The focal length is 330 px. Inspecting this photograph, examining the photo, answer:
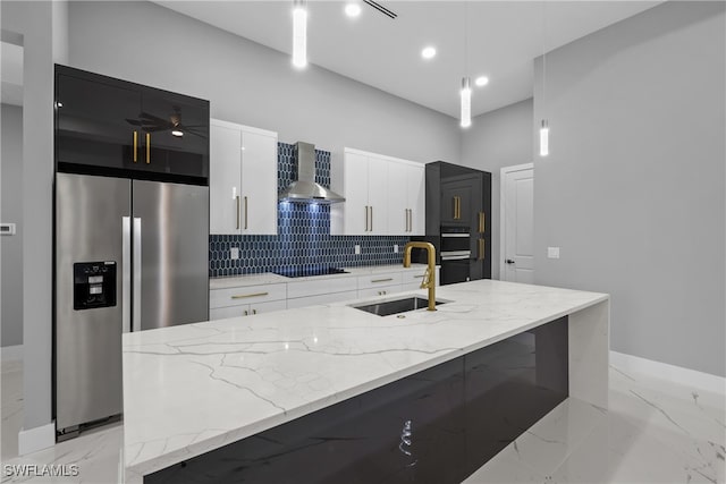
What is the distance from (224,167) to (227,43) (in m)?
1.35

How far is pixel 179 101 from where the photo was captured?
2.48 metres

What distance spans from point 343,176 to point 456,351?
3009mm

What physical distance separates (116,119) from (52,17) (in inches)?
24.4

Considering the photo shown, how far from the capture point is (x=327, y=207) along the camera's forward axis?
404 centimetres

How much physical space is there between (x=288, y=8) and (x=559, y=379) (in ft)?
12.5

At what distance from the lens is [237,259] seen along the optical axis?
3344 mm

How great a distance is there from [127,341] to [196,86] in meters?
2.72

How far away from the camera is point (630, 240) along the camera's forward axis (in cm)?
312

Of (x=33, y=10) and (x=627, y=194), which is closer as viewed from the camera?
(x=33, y=10)

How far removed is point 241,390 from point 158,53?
129 inches

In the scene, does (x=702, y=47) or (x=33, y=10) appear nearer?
(x=33, y=10)

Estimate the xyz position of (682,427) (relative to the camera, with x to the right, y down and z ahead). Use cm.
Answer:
(209, 122, 219)

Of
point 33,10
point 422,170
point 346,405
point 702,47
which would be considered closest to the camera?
point 346,405

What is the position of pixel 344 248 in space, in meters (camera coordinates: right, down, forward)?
(-0.24, 0.09, 4.21)

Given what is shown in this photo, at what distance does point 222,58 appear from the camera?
10.8 feet

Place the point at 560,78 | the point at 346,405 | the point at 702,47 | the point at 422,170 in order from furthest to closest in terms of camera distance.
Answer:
the point at 422,170, the point at 560,78, the point at 702,47, the point at 346,405

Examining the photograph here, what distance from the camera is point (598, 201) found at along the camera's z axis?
3309 millimetres

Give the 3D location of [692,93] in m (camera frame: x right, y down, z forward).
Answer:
(2.74, -1.24, 2.78)

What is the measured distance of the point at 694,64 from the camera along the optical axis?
2.76 m

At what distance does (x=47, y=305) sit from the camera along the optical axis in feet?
6.55

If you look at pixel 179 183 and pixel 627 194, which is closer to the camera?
pixel 179 183

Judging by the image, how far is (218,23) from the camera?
3.17m
